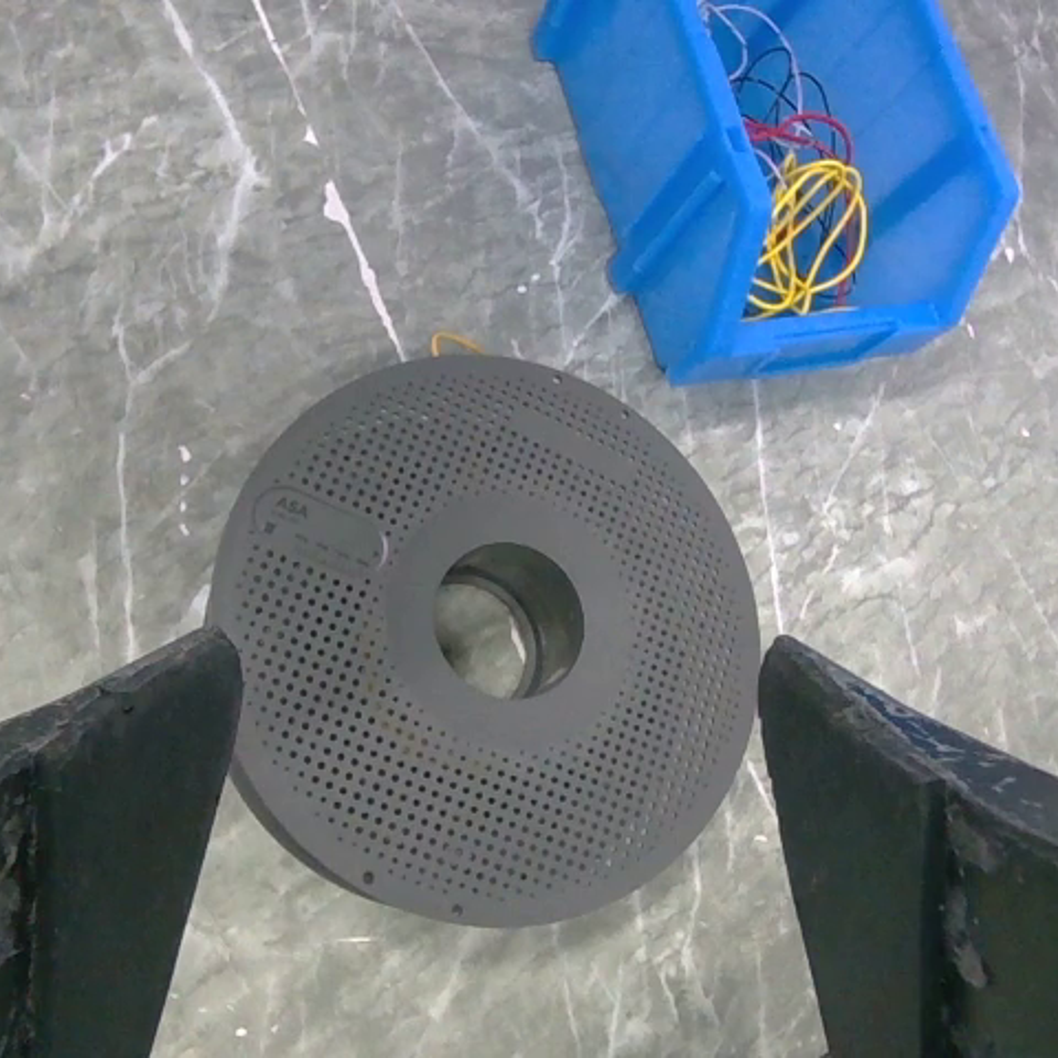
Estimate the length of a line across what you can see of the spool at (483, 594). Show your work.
Physical size ≈ 19.5 cm
Edges: (483, 358), (483, 924)
Size in the image = 924 - 358 = 566 px
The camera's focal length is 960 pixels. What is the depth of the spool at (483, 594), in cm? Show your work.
Depth = focal length · physical size / size in the image = 960 · 19.5 / 566 = 33.1 cm
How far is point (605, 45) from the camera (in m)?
0.447
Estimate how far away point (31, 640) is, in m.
0.334
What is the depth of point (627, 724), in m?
0.334
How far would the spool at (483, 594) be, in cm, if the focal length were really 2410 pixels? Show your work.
Depth = focal length · physical size / size in the image = 2410 · 19.5 / 566 = 83.0 cm
